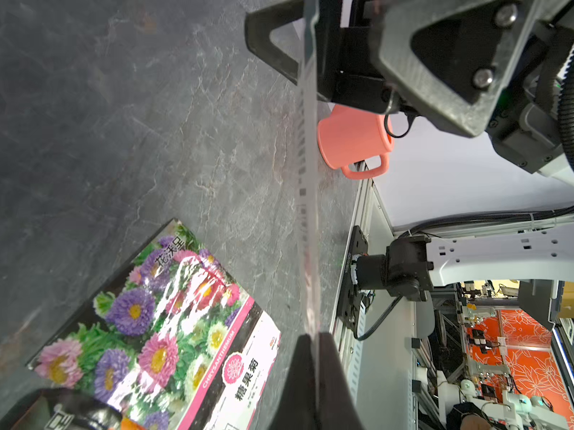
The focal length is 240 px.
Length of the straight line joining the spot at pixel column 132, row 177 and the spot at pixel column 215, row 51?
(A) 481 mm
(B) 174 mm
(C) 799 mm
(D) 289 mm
B
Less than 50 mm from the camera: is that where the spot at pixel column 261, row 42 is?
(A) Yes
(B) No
B
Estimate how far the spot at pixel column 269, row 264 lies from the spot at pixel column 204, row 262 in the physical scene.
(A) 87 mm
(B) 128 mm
A
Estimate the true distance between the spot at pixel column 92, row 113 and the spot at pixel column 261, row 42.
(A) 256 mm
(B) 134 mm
B
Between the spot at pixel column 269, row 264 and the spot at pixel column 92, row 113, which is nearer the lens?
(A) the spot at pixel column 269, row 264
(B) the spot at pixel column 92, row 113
B
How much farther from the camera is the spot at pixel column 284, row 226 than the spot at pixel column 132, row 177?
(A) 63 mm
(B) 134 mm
B
